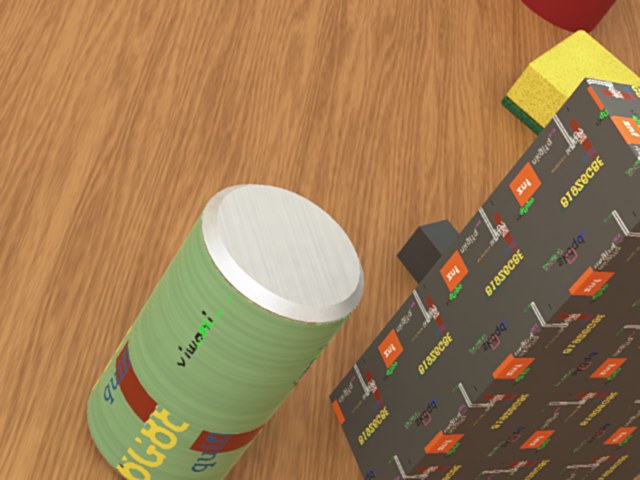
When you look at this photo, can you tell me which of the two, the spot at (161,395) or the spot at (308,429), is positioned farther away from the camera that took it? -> The spot at (308,429)
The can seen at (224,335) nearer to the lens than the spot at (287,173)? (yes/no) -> Yes
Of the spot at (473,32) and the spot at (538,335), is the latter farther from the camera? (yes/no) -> No
